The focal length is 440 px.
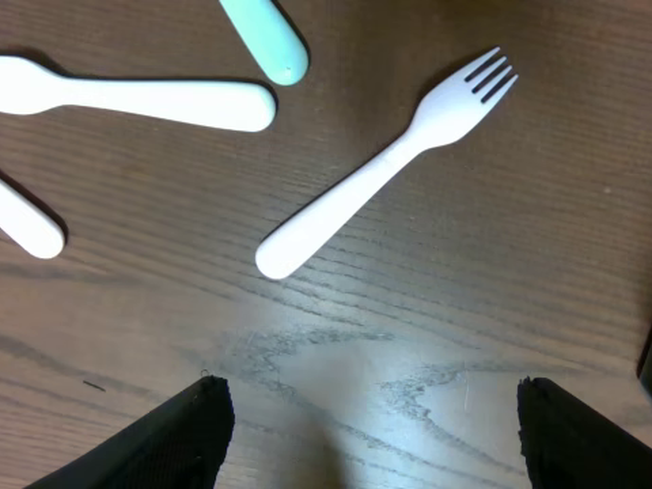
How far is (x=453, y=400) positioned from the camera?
0.806ft

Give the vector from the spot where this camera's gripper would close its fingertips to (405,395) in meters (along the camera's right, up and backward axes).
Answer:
(0.037, -0.053, -0.154)

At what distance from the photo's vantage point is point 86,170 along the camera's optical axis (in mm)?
240

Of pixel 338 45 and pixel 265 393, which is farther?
pixel 265 393

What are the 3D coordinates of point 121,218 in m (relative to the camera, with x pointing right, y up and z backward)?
(-0.107, 0.014, -0.244)

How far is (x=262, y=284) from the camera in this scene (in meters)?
0.24

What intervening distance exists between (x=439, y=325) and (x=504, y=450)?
0.09m

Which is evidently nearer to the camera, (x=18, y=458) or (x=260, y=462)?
(x=260, y=462)

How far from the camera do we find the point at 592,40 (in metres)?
0.19

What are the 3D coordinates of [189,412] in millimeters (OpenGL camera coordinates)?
(-25, -31, -85)

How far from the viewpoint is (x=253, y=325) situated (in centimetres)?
25.0

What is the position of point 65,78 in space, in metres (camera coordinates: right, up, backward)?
(-0.126, 0.081, -0.227)

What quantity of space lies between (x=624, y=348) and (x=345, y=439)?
16.6 cm

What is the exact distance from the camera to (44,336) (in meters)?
0.27

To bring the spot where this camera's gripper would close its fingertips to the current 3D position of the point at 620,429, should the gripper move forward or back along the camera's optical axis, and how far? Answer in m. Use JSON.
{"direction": "back", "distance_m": 0.030}

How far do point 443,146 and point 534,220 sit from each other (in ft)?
0.20

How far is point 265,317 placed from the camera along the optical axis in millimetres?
248

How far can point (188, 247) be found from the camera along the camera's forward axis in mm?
244

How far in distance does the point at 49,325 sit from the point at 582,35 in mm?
319

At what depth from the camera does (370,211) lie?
0.741 ft

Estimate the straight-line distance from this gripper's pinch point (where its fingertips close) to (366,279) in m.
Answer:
0.14

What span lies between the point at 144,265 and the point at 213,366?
68 mm

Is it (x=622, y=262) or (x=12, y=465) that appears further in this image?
(x=12, y=465)

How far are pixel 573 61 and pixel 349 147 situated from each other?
114mm

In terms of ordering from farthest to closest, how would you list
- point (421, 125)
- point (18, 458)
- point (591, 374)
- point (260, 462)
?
point (18, 458), point (260, 462), point (591, 374), point (421, 125)

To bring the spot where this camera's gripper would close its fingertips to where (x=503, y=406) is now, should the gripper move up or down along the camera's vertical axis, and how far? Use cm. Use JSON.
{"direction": "down", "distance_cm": 5.9}

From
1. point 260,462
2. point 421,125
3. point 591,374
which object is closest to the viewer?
point 421,125
